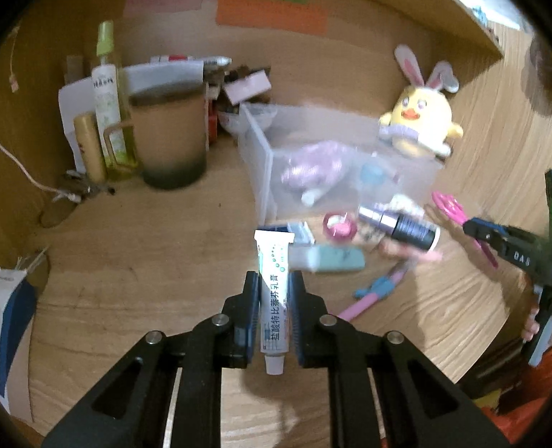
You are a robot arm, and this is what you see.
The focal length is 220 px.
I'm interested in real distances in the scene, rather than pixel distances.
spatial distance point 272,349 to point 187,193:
195 millimetres
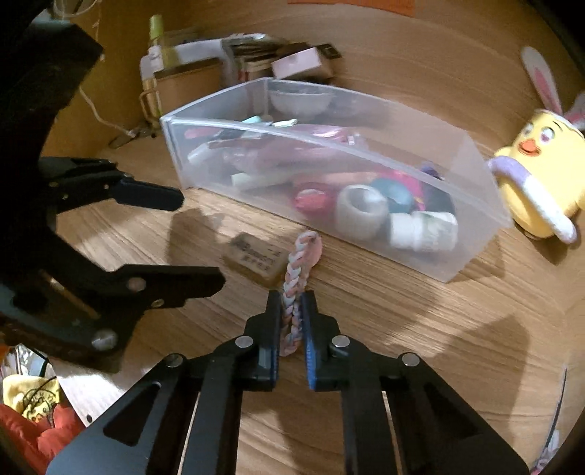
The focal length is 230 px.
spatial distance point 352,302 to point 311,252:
41 millimetres
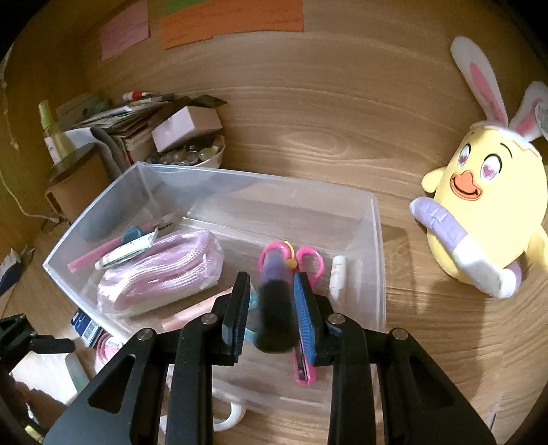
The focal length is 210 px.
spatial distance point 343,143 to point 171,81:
276 millimetres
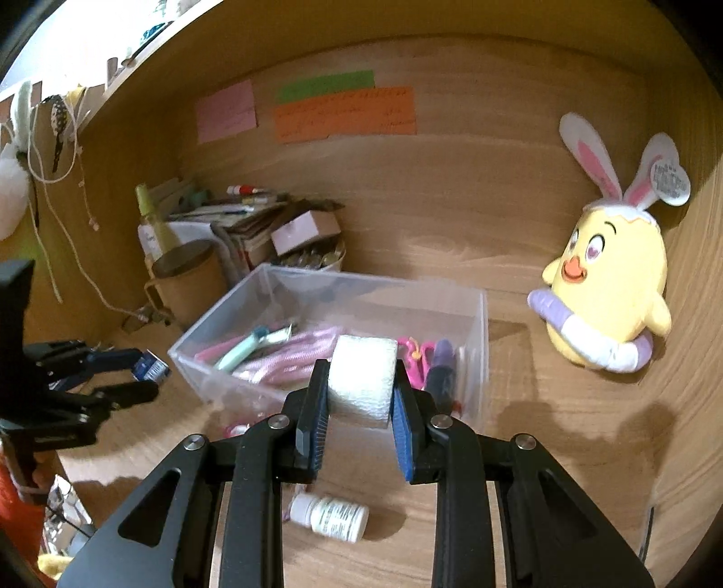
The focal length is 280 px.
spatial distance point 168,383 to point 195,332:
113 millimetres
